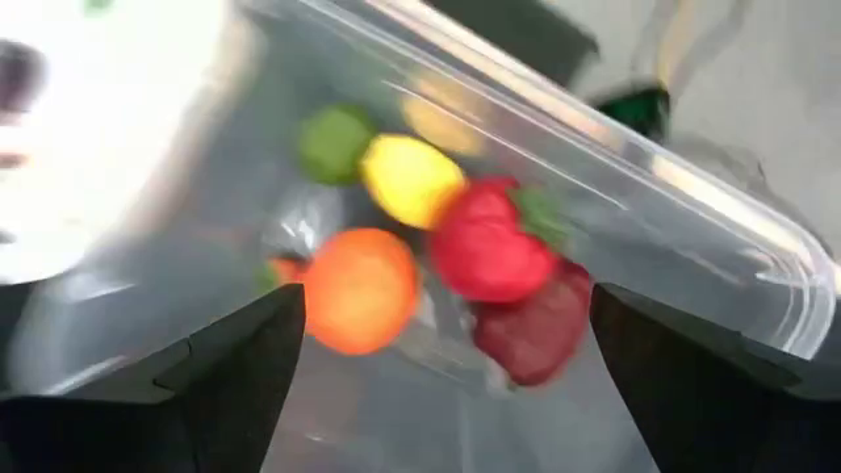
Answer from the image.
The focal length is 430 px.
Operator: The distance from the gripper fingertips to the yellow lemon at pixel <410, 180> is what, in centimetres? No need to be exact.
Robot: Approximately 15 centimetres
